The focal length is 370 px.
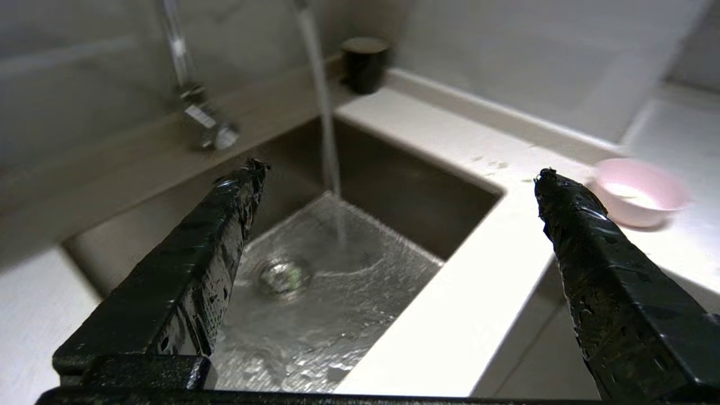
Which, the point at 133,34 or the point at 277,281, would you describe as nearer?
the point at 133,34

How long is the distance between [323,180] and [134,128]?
380mm

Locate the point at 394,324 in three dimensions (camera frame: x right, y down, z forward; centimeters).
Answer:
(3.5, 13.1, 41.2)

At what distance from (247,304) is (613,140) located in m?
0.698

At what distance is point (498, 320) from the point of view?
0.415 m

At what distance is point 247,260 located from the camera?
28.91 inches

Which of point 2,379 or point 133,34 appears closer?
point 2,379

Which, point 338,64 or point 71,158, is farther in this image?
point 338,64

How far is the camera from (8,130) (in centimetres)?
47.6

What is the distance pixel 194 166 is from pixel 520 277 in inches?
20.40

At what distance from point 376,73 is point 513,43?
27.4 cm

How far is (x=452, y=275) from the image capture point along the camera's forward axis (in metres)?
0.461

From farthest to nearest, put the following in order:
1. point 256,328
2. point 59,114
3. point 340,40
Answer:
point 340,40
point 256,328
point 59,114

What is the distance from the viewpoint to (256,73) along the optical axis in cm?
72.1

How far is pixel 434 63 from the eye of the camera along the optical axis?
0.740 meters

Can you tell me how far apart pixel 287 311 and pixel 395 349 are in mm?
322

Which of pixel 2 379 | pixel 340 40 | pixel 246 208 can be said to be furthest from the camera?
pixel 340 40

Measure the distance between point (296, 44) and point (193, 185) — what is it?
37.4 centimetres

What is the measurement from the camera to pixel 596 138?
2.046 feet

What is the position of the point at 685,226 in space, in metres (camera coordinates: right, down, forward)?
(0.481, 0.027, 0.543)

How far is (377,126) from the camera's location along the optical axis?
71.4 cm

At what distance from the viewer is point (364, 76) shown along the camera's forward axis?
30.30 inches

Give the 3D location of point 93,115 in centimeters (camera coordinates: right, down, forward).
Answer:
(-40.1, -13.9, 53.7)
